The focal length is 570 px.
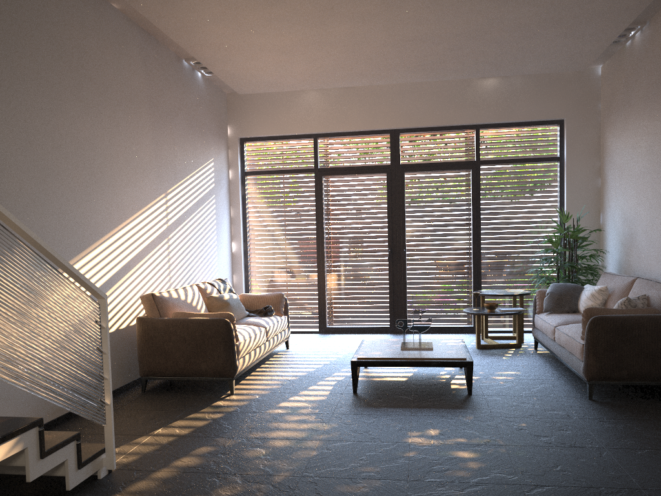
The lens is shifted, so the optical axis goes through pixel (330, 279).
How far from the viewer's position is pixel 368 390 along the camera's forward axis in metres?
5.11

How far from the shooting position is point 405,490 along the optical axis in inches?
119

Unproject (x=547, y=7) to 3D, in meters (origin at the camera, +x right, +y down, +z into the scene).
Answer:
(1.99, -2.49, 5.23)

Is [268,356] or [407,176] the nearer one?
[268,356]

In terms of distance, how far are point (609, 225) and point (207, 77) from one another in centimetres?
555

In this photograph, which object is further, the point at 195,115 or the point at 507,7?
the point at 195,115

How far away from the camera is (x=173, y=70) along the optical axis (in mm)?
6522

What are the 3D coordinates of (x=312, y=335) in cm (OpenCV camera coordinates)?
(-26, 81, 828)

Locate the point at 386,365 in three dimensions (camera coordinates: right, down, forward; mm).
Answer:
(490, 750, 4963)

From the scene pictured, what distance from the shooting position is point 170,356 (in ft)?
16.7

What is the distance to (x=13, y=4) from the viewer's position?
393 cm

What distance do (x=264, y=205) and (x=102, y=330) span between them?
17.9 ft

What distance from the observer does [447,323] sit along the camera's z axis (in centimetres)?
822

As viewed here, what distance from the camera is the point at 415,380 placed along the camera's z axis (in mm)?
5447

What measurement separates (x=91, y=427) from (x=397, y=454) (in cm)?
231

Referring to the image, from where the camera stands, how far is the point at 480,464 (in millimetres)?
3364

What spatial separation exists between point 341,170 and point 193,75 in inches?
93.5

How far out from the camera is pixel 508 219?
7999 millimetres

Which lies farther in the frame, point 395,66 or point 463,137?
point 463,137

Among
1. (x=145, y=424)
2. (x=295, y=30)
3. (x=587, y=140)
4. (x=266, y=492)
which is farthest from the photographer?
(x=587, y=140)

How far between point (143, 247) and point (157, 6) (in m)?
2.22

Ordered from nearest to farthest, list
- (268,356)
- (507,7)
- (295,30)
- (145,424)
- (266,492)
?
1. (266,492)
2. (145,424)
3. (507,7)
4. (295,30)
5. (268,356)

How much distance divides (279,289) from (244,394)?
3584 millimetres
